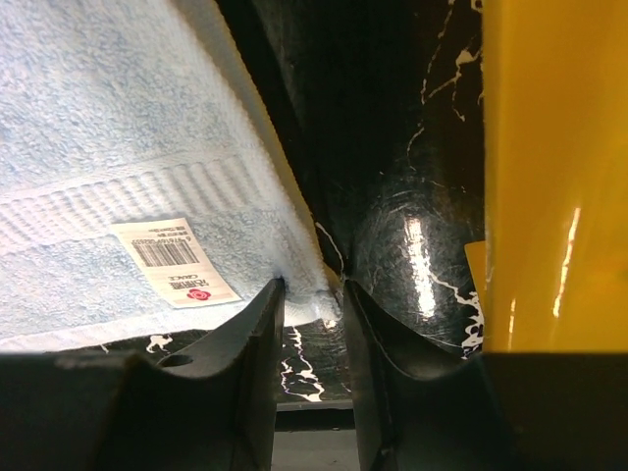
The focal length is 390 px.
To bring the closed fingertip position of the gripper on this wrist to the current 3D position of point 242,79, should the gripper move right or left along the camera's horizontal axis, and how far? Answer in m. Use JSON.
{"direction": "left", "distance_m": 0.018}

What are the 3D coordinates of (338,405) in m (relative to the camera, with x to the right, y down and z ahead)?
(0.012, 0.102, 0.236)

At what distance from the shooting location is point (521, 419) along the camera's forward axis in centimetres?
3.1

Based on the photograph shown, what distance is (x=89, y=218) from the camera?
0.443 ft

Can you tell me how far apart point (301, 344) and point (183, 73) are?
0.135 metres

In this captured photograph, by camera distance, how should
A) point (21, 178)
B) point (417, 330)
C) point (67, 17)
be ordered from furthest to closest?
point (417, 330) → point (21, 178) → point (67, 17)

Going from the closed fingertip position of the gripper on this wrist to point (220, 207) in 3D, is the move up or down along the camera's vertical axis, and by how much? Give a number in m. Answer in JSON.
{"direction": "up", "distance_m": 0.030}

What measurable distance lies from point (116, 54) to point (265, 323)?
78 mm

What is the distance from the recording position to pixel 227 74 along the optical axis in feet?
0.320

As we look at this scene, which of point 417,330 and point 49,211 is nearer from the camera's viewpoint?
point 49,211

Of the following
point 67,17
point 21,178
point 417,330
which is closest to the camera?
point 67,17

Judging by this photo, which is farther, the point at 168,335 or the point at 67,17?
the point at 168,335

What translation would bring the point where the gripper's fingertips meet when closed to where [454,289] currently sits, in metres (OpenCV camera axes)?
(0.057, 0.001, 0.005)

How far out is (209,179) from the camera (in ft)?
0.396

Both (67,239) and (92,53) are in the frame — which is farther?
(67,239)

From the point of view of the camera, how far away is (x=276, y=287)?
0.444 feet

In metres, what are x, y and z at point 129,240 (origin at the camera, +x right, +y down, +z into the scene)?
(-0.070, 0.000, 0.142)

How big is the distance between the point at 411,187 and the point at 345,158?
2.3 centimetres

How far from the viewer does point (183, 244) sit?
14.1cm

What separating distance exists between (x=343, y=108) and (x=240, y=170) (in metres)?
0.036

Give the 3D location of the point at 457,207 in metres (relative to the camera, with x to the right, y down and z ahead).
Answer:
(0.046, -0.011, 0.126)

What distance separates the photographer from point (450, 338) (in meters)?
0.177

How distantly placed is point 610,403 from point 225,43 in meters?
0.099

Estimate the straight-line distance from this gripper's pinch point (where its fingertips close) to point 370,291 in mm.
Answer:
26

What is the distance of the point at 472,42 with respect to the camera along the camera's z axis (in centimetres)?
9.2

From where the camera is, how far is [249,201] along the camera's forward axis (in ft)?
0.412

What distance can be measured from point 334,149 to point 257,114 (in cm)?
2.5
